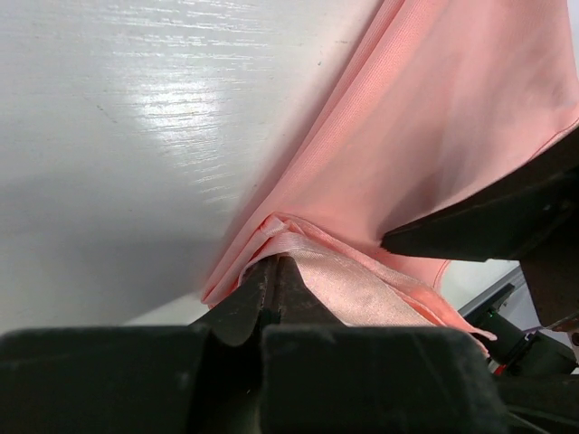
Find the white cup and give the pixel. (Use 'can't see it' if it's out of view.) can't see it
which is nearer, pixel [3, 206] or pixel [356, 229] Pixel [3, 206], I think.
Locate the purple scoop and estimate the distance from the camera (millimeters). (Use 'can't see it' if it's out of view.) can't see it
